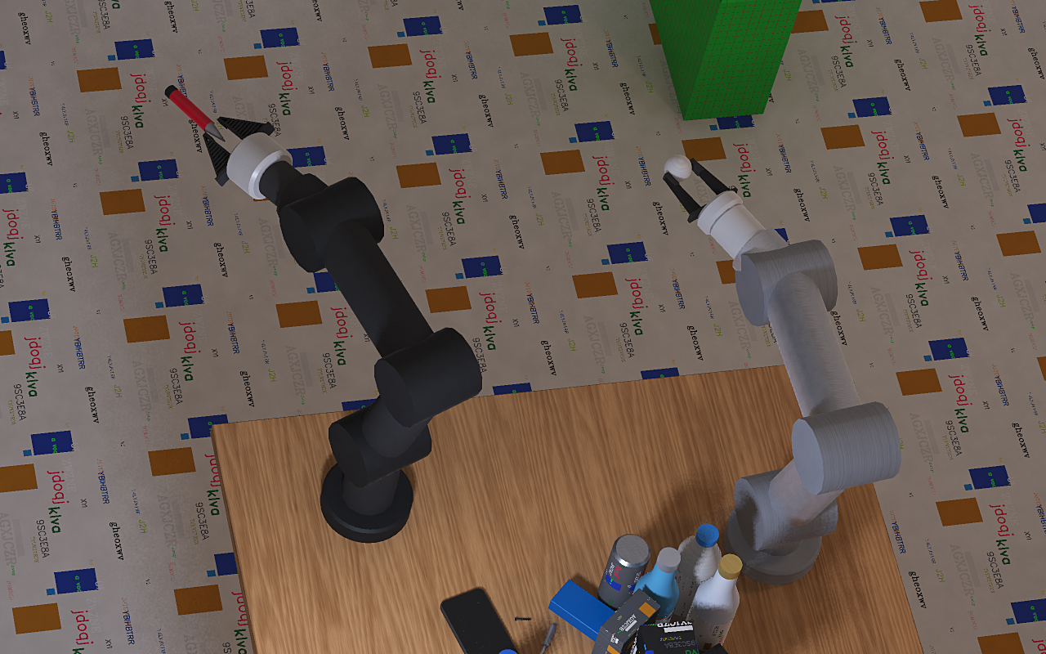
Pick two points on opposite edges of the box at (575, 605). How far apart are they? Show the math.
Actual size ≈ 7.6 cm
Opposite edges: (557, 592), (602, 624)
Size in the image = √((602 − 557)² + (624 − 592)²) = 55 px
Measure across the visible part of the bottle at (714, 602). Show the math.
Actual size ≈ 5.9 cm
Opposite edges: (695, 595), (736, 611)
Size in the image = √((736 − 695)² + (611 − 595)²) = 44 px
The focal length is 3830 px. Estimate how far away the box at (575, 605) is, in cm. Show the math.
Depth = focal length × actual size ÷ size in the image = 3830 × 7.6 ÷ 55 = 529.2 cm
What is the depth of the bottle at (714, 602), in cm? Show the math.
Depth = focal length × actual size ÷ size in the image = 3830 × 5.9 ÷ 44 = 513.6 cm
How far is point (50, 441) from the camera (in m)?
6.385
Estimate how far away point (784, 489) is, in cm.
519.8
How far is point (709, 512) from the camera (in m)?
5.422
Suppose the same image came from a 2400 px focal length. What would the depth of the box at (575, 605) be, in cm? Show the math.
Depth = focal length × actual size ÷ size in the image = 2400 × 7.6 ÷ 55 = 331.6 cm
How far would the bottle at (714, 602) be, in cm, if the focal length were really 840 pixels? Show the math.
Depth = focal length × actual size ÷ size in the image = 840 × 5.9 ÷ 44 = 112.6 cm
